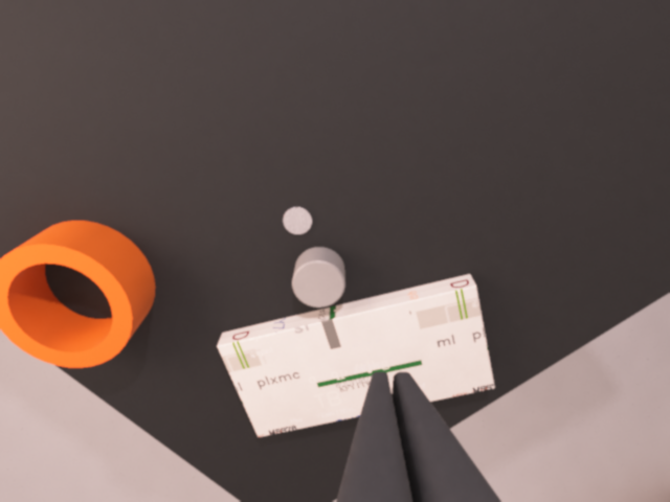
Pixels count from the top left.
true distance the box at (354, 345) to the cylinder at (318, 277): 7.2 centimetres.
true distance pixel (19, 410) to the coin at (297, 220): 131.0 centimetres.
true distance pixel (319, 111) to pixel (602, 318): 29.3 centimetres.
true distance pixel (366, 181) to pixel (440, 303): 11.3 centimetres.
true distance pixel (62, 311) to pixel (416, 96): 33.5 centimetres.
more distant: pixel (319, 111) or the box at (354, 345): The box at (354, 345).
